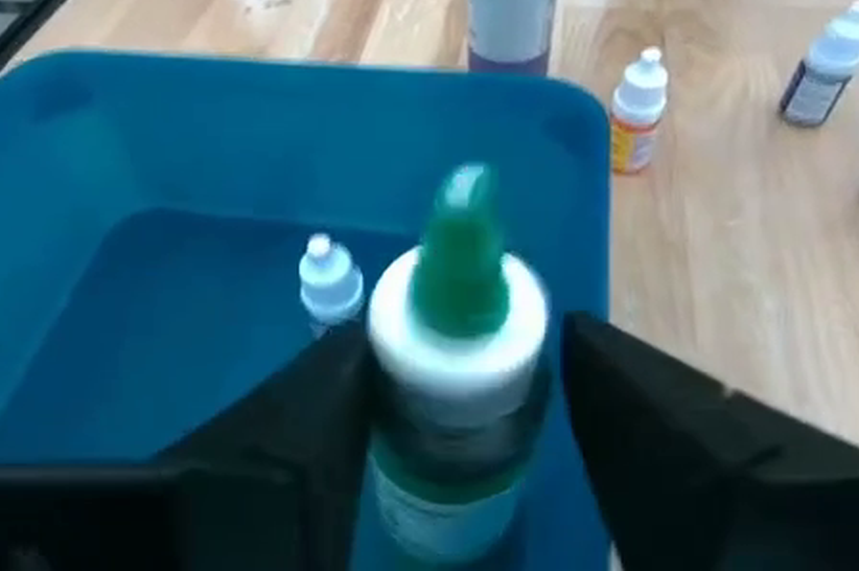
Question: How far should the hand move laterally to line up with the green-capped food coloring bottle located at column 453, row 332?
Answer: 5 mm left

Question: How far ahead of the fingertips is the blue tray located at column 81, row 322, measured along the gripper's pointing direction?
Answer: 91 mm

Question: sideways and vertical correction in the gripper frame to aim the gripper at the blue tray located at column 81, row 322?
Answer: 123 mm left, 48 mm down

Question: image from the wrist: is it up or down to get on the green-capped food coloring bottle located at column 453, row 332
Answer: Up

